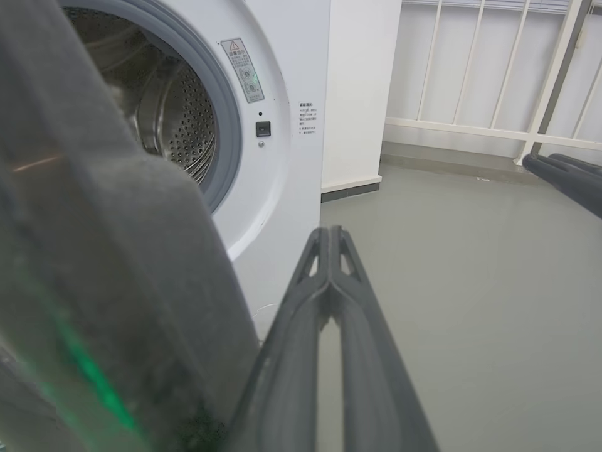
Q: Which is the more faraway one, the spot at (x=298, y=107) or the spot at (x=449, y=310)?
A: spot at (x=449, y=310)
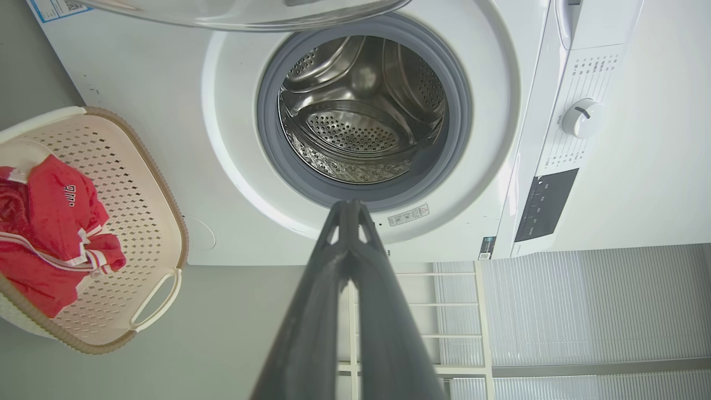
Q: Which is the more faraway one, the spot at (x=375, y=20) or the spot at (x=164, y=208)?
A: spot at (x=164, y=208)
